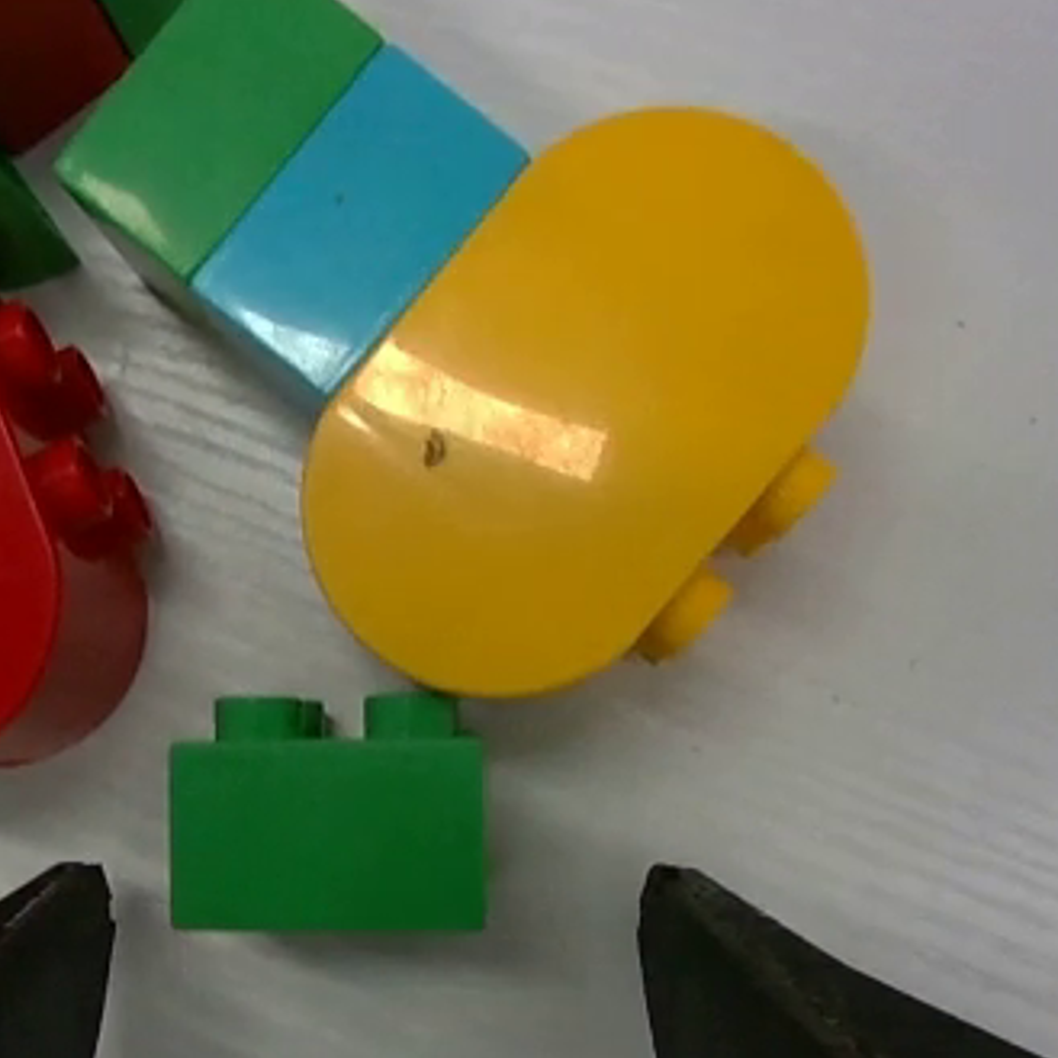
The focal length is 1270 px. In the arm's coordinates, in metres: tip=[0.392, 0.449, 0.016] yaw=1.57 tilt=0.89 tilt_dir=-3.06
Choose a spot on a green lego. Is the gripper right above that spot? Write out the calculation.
Green lego: pixel (303, 834)
Spot straight below the gripper: (368, 895)
Gap right in the image ≈ -0.003 m
Gap up in the image ≈ 0.008 m
Image right, in the arm's axes = (cos(yaw), sin(yaw)) = (cos(1.57), sin(1.57)) = (0.001, 1.000)
Image up, in the arm's axes = (-sin(yaw), cos(yaw)) = (-1.000, 0.001)
Move = gap right × image right + gap up × image up = -0.003 × (0.001, 1.000) + 0.008 × (-1.000, 0.001) = (-0.008, -0.003) m
New position = tip + move = (0.392, 0.449) + (-0.008, -0.003) = (0.384, 0.446) m
Distance to move = √((-0.008)² + (-0.003)²) = 0.009 m
Lined up (within 0.02 m)? 0.009 < 0.02, so yes
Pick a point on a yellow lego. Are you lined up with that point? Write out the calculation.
Yellow lego: pixel (590, 416)
Spot straight below the gripper: (368, 895)
Gap right in the image ≈ 0.025 m
Gap up in the image ≈ 0.048 m
Image right, in the arm's axes = (cos(yaw), sin(yaw)) = (cos(1.57), sin(1.57)) = (0.001, 1.000)
Image up, in the arm's axes = (-sin(yaw), cos(yaw)) = (-1.000, 0.001)
Move = gap right × image right + gap up × image up = 0.025 × (0.001, 1.000) + 0.048 × (-1.000, 0.001) = (-0.048, 0.025) m
New position = tip + move = (0.392, 0.449) + (-0.048, 0.025) = (0.344, 0.474) m
Distance to move = √((-0.048)² + 0.025²) = 0.054 m
Lined up (within 0.02 m)? 0.054 ≥ 0.02, so no
